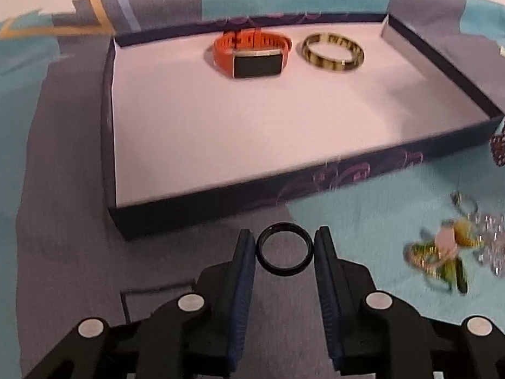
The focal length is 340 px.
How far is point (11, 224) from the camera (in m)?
0.15
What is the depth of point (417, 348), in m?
0.06
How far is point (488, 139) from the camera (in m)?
0.26
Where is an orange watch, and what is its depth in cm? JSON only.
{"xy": [248, 51], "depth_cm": 25.9}
